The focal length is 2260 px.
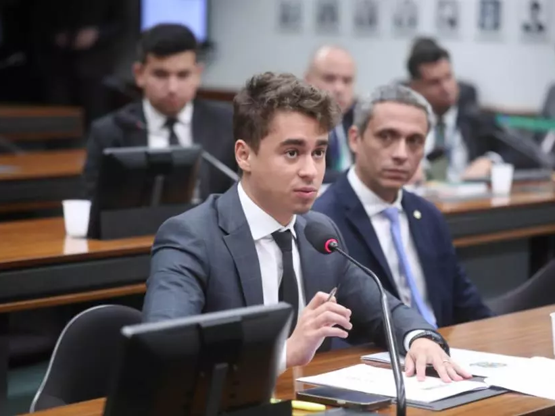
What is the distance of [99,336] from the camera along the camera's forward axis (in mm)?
5089

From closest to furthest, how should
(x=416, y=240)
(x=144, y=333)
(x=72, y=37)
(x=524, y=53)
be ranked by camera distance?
(x=144, y=333), (x=416, y=240), (x=524, y=53), (x=72, y=37)

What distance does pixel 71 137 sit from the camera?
16557 millimetres

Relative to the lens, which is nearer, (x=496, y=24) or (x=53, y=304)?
(x=53, y=304)

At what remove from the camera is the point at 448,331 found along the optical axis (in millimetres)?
5451

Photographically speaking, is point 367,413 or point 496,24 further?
point 496,24

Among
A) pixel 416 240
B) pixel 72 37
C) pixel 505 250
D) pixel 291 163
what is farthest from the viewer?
pixel 72 37

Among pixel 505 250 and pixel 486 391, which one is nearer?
pixel 486 391

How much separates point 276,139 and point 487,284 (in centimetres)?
453

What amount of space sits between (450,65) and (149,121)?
2.52 m

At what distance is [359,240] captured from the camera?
644 centimetres

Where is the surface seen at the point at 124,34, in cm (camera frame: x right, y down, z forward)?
(-144, -162, 2121)

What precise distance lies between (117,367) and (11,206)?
669cm

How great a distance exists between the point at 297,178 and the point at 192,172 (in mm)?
3072

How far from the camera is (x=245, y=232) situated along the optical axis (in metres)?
4.84

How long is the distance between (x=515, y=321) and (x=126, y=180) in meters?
1.94

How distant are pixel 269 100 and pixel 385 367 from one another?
616 mm

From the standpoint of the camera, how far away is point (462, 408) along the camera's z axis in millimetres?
4150

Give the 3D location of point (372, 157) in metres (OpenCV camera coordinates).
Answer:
(0.28, -0.15, 6.66)

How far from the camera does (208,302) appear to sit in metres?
4.72

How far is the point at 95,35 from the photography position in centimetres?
1949

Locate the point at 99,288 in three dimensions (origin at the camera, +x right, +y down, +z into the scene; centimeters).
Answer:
(-55, 24, 693)

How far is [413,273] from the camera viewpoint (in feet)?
21.4
